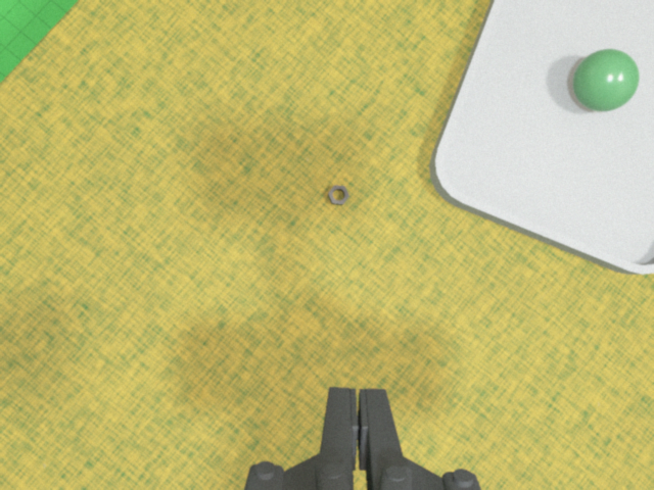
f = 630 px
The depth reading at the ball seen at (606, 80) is 423 millimetres.
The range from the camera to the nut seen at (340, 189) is 440 millimetres.
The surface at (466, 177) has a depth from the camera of 451 millimetres.
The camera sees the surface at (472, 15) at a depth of 464 millimetres.
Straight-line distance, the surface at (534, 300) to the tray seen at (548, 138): 118 millimetres.
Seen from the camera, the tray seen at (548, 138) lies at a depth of 458 millimetres.
